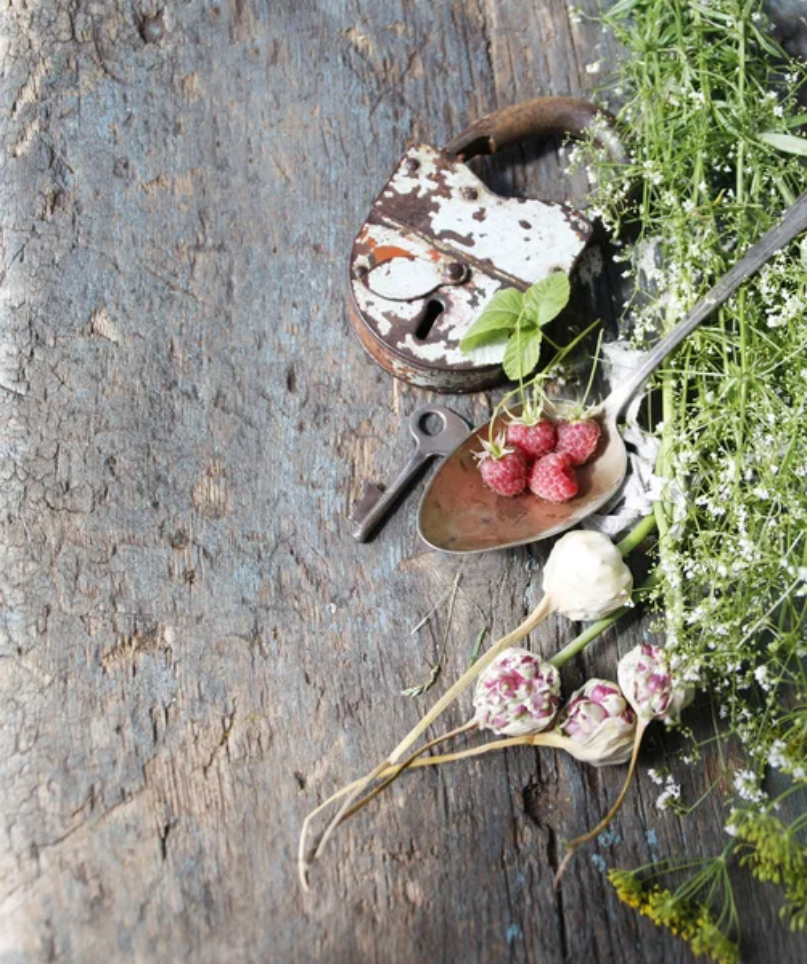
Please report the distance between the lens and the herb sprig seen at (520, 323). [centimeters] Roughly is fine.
That's 48 cm.
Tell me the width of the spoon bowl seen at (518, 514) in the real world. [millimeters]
My estimate is 39 mm.
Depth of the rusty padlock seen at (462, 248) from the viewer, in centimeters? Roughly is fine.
Close to 51 cm.
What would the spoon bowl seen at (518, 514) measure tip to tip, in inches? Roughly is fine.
3 in or so.
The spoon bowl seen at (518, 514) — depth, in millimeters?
It's about 485 mm away.
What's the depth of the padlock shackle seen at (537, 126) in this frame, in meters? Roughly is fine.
Around 0.52 m.
